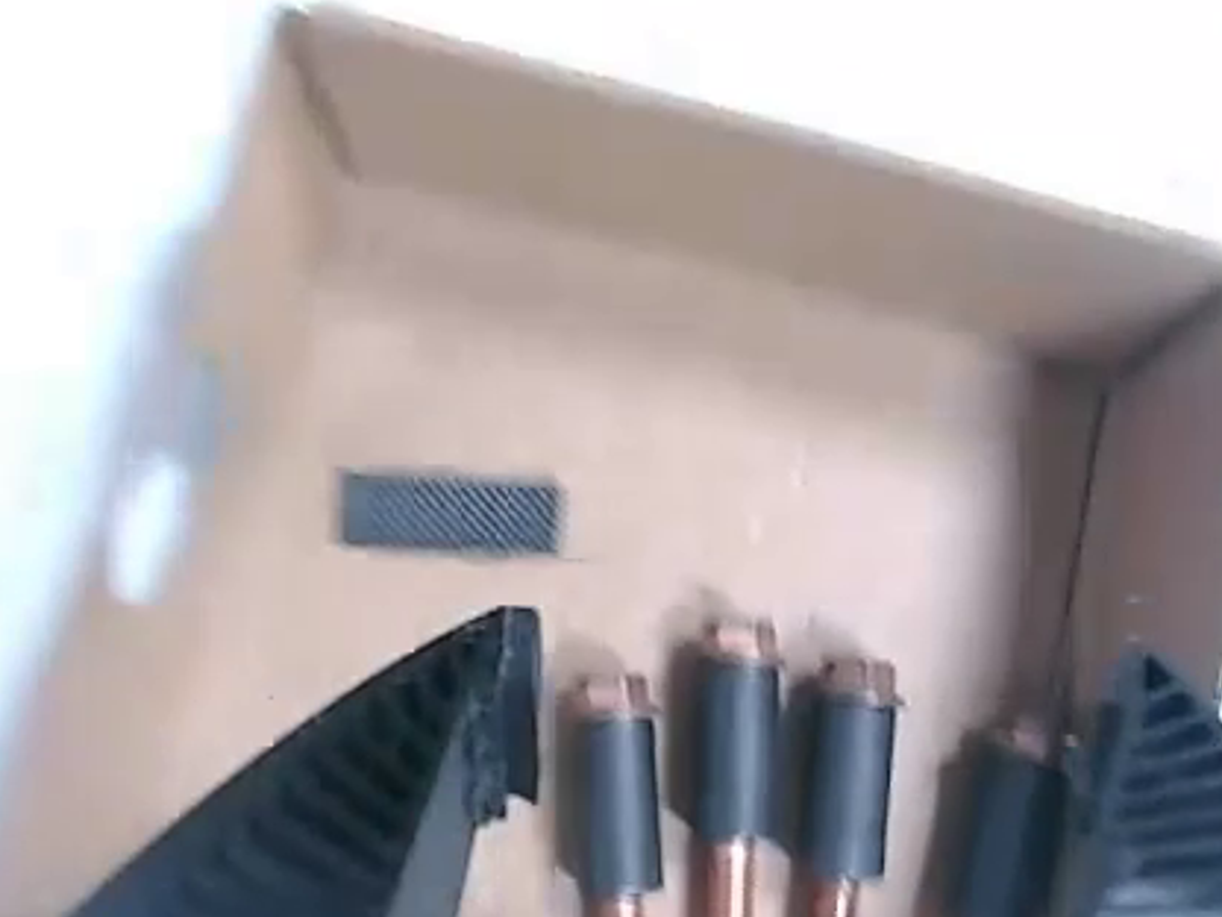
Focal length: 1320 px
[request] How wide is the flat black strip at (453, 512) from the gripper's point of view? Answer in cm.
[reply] 1.8 centimeters
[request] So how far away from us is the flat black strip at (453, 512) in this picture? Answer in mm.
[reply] About 295 millimeters.
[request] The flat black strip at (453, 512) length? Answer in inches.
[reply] It comes to about 2.0 inches.
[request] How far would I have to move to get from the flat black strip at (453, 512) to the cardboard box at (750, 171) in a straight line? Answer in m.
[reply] Roughly 0.099 meters in a straight line.
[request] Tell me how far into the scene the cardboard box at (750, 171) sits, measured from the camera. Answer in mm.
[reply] I'd say 268 millimeters.
